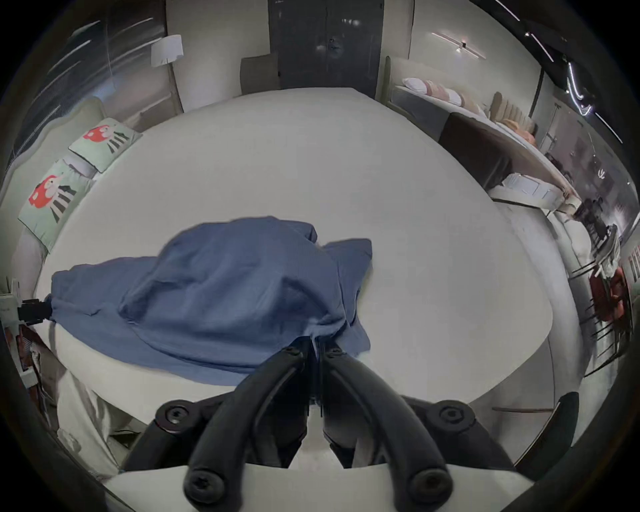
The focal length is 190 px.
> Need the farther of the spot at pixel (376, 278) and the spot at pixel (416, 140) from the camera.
The spot at pixel (416, 140) is further away.
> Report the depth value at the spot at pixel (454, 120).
Close to 40.2 in.
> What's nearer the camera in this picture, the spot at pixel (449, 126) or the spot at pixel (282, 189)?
It looks like the spot at pixel (282, 189) is nearer.
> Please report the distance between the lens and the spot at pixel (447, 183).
It's roughly 11.2 in from the lens.
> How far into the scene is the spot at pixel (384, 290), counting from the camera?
Roughly 6.8 in.
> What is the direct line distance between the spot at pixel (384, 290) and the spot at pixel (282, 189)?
About 7.5 in.
